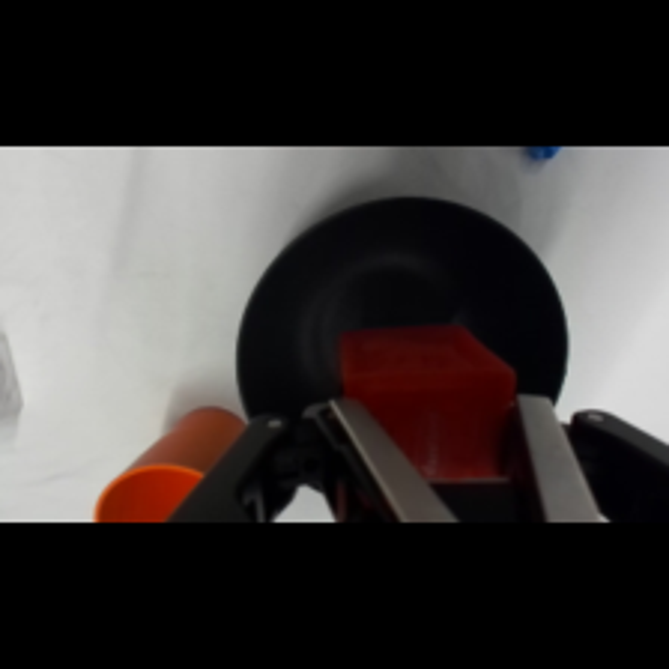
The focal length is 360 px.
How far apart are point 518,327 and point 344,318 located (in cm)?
10.5

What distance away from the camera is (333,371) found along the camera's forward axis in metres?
0.248

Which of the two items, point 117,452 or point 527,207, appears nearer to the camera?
point 527,207

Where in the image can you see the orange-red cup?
[168, 473]

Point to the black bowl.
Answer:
(306, 321)

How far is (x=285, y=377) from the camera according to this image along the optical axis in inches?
8.83

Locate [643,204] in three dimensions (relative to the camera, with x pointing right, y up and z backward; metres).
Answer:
(0.197, 0.087, -0.232)

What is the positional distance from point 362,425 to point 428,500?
3.0cm

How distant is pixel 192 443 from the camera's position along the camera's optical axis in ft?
0.696

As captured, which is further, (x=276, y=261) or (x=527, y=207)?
(x=527, y=207)

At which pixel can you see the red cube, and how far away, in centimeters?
(425, 389), 11.6 centimeters

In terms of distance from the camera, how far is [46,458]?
0.890ft

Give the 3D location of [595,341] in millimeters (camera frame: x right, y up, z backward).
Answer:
(185, -2, -257)

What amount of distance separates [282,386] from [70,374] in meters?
0.157

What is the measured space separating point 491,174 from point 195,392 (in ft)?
0.804

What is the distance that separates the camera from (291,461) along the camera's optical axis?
105 millimetres

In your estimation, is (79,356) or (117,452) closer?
(79,356)

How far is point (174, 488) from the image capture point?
0.813 ft

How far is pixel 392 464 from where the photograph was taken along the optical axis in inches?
3.33

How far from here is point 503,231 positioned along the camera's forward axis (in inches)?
6.83
